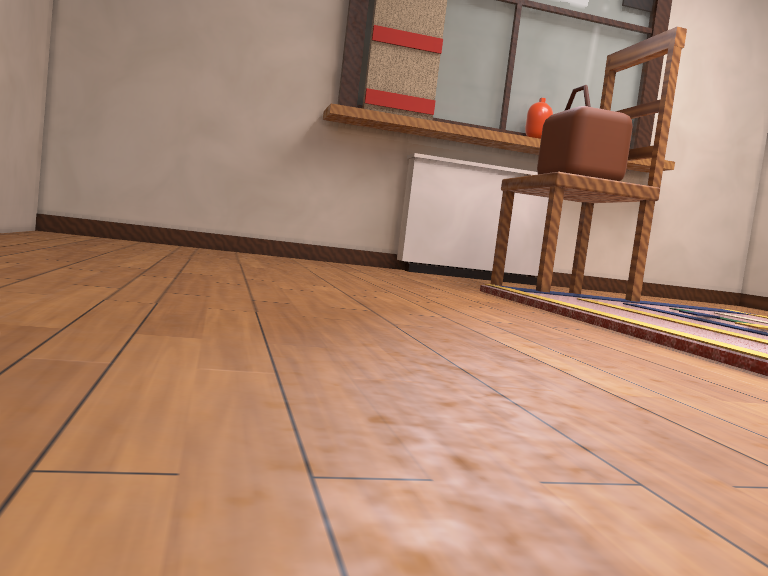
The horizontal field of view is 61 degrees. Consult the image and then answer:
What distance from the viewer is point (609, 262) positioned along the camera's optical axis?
421.6 cm

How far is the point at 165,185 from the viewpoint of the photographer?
3.513 m

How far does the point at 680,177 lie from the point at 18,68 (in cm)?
385.5

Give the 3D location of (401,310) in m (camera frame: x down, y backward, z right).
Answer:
(0.060, -1.735, 0.047)

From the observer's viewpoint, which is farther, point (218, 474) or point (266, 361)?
point (266, 361)

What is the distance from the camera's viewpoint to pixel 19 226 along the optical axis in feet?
10.191

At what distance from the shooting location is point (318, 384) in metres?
0.810

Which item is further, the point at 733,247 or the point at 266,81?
the point at 733,247

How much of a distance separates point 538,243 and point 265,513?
11.902 ft

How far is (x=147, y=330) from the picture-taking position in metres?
1.028

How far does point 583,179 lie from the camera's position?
2699mm

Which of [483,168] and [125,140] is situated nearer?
[125,140]

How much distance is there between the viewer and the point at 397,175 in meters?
3.815

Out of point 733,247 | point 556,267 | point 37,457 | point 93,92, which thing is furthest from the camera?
point 733,247

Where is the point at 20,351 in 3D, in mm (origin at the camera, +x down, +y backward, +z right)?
(78, -795, -447)

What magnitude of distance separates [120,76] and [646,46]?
2.621m

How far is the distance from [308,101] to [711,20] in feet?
8.867

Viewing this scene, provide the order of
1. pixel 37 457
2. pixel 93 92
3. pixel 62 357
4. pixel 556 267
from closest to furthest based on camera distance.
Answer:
pixel 37 457 → pixel 62 357 → pixel 93 92 → pixel 556 267

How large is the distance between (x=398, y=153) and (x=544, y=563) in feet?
11.565

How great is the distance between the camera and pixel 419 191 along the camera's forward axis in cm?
368.2

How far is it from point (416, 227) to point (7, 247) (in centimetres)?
211.0

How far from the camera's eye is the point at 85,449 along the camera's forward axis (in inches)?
20.05

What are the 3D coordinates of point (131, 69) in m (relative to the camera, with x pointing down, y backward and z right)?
(-1.152, -3.410, -1.331)
